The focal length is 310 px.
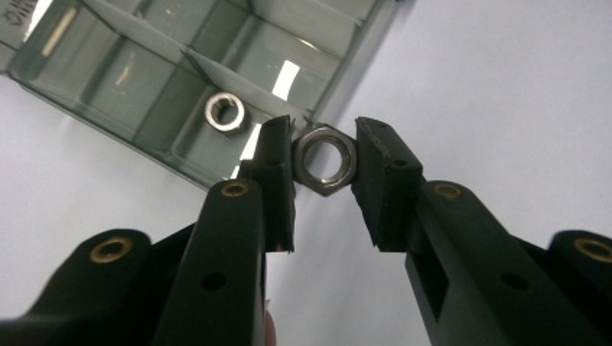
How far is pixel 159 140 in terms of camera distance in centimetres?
16.7

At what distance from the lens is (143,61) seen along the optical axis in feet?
0.603

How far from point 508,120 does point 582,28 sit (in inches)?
2.93

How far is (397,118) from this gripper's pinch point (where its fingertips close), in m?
0.092

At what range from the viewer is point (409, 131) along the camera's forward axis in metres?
0.181

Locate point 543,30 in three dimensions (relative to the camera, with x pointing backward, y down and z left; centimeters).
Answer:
(-18.7, -8.6, -14.3)

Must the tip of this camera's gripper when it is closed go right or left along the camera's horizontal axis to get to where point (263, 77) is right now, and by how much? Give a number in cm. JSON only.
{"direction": "left", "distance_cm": 3.0}

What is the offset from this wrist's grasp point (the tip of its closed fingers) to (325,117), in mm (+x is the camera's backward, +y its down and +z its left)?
(-73, -28, -6)

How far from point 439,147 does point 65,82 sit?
0.723ft

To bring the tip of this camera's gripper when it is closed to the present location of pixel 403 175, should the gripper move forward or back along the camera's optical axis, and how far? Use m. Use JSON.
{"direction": "back", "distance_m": 0.028}

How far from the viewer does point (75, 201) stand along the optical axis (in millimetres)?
177

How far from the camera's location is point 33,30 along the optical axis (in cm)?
14.4

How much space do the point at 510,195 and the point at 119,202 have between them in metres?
0.223

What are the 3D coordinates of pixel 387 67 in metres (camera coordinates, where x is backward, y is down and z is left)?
(-0.184, -0.063, -0.048)

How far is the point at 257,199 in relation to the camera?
3.01 inches

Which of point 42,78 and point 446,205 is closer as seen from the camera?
point 446,205

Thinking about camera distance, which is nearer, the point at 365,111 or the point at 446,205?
the point at 446,205

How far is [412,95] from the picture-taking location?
0.183 m

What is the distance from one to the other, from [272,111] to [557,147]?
0.547 ft

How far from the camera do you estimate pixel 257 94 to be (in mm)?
154

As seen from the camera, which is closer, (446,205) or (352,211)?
(446,205)

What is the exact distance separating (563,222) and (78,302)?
224mm

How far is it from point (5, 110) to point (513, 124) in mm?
296

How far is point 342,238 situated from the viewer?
0.576 ft

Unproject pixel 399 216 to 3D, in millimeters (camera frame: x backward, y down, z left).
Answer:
(-86, 12, -26)
